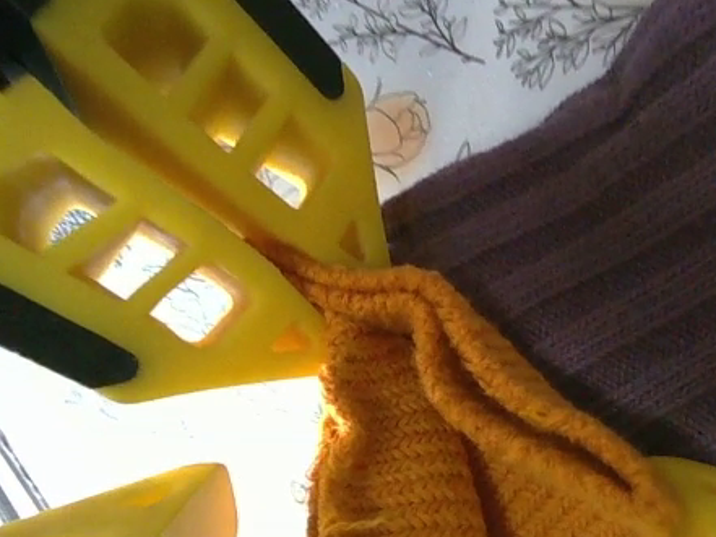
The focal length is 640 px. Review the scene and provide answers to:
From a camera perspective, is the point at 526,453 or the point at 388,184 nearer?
the point at 526,453

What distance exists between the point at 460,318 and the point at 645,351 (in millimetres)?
27

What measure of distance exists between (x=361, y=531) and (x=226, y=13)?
69mm

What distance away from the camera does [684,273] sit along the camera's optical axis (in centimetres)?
8.5

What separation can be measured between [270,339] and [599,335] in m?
0.048

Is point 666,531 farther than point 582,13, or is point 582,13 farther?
point 582,13

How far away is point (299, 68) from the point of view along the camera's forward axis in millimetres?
90

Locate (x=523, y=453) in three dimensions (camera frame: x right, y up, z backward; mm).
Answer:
(21, -24, -81)

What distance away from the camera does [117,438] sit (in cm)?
18.8

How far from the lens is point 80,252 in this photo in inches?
3.05

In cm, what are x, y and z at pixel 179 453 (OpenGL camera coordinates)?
(-4.6, -4.8, -17.2)

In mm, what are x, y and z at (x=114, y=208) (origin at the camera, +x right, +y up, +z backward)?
(-29, 7, -79)

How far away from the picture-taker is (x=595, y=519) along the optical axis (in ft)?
0.252

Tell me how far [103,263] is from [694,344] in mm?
79

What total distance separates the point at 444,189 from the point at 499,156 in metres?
0.011

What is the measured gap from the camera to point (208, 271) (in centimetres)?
9.2

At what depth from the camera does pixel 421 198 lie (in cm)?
11.1

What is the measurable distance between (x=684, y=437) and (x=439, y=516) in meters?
0.036

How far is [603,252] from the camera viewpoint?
0.301ft

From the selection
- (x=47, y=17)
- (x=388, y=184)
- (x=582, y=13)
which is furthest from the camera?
(x=388, y=184)

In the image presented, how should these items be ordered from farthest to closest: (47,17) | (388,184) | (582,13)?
1. (388,184)
2. (582,13)
3. (47,17)

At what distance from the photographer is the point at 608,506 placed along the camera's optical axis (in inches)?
2.97

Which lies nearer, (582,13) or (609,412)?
(609,412)
